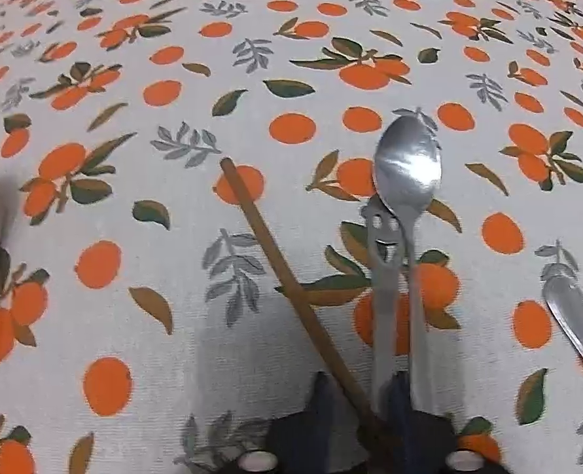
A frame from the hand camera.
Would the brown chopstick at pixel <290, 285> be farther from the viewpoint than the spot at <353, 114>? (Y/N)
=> N.
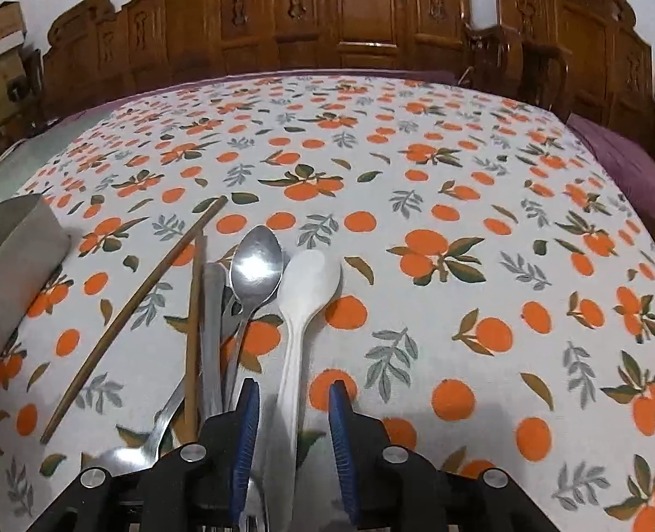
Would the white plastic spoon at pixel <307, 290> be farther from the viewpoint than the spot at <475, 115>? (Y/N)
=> N.
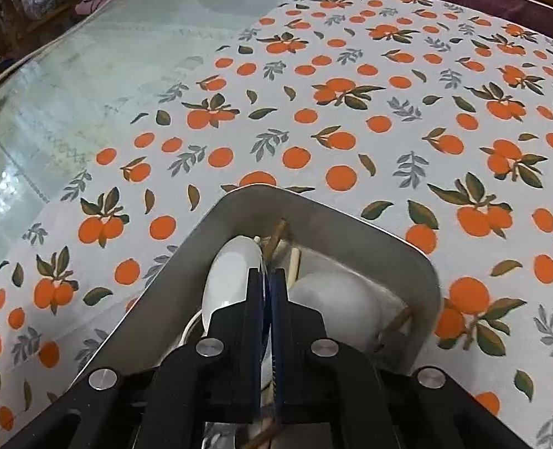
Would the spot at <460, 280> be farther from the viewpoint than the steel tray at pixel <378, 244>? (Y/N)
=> Y.
